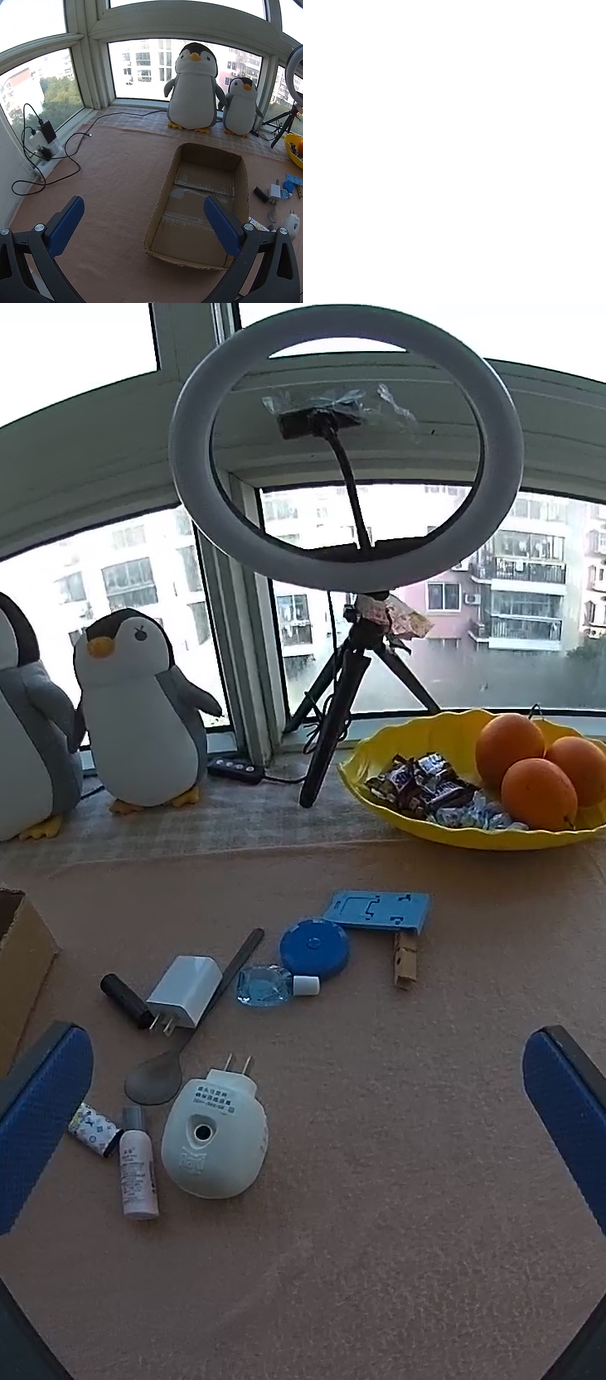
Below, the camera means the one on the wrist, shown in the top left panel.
The black cylinder seen at (261,194) — depth in cm? Roughly is fine. Number only.
28

I want to know how far the pink cloth seen at (112,186) is from the empty cardboard box seen at (244,184). (Unit: cm) Roughly is fine. Number only.
31

Taking depth into account, what's the distance between the black cylinder seen at (261,194) and pixel (157,135) in cm? Roughly is fine. Number only.
37

Guess how far pixel (161,274) is from the lens. (Unit: cm) Roughly is fine. Number only.
19

How far away from the viewer does the empty cardboard box seen at (244,184) sit in cm? Roughly is fine. Number only.
26

At what distance from the camera does the pink cloth seen at (112,186) appear in cm? Roughly is fine. Number only.
33

